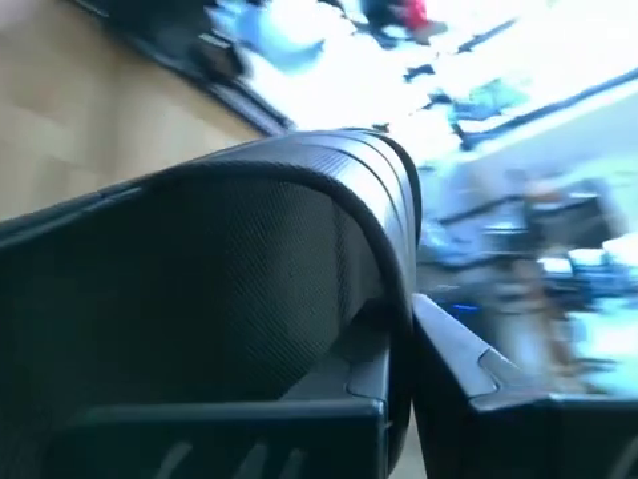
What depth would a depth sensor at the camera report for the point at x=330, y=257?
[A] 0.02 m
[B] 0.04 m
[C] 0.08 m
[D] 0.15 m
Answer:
D
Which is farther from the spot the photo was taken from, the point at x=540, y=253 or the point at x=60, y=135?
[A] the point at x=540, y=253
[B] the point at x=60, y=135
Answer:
A
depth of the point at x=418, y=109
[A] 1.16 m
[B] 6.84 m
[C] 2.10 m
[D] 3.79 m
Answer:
D
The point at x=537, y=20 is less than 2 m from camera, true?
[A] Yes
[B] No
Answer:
B
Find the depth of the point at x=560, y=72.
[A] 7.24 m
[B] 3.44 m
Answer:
B
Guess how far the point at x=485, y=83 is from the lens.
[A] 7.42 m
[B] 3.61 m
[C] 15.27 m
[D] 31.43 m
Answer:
B
